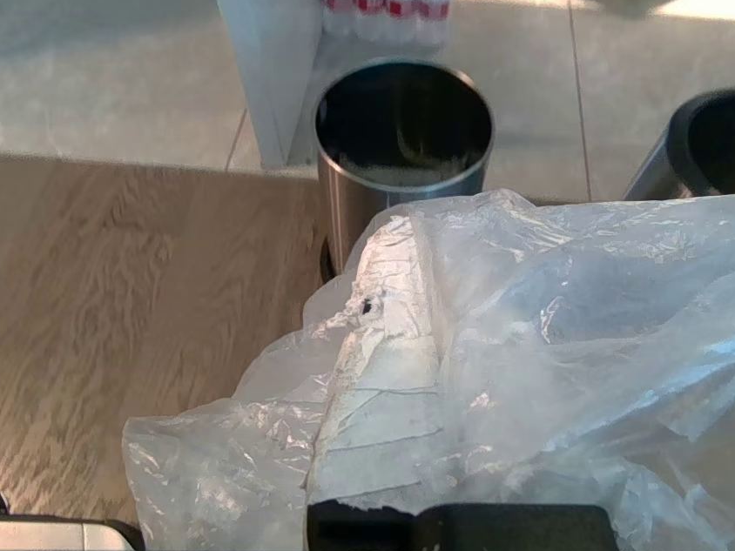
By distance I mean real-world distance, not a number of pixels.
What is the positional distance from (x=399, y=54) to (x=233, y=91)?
33.9cm

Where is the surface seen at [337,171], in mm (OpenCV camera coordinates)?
(-31, -107, 583)

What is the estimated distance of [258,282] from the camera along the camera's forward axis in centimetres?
86.9

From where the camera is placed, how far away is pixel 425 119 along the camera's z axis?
71.2cm

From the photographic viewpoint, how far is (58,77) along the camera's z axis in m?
1.12

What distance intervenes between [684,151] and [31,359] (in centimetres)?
89.1

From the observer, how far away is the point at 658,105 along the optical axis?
3.463 feet

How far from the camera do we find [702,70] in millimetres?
1109

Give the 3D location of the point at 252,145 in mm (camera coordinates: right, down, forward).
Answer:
(-207, -233, 1012)

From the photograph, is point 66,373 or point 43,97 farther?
point 43,97

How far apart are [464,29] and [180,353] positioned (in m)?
0.87

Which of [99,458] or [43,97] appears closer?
[99,458]

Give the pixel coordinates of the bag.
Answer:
(603,347)

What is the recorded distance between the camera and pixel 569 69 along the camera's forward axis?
1.11 m

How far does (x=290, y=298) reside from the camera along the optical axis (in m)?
0.85

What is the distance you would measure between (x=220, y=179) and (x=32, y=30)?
0.62 meters

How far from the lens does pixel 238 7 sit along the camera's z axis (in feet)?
2.35

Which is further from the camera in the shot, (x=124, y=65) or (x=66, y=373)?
(x=124, y=65)
